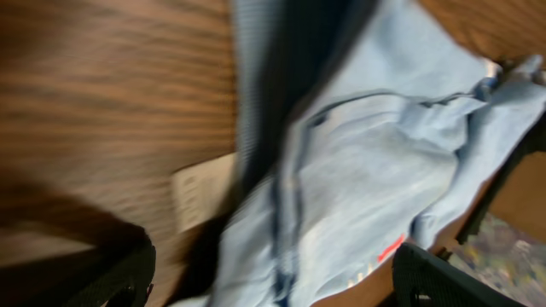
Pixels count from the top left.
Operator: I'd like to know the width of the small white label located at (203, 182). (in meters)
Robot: 0.023 m
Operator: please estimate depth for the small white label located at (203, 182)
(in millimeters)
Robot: 98 mm
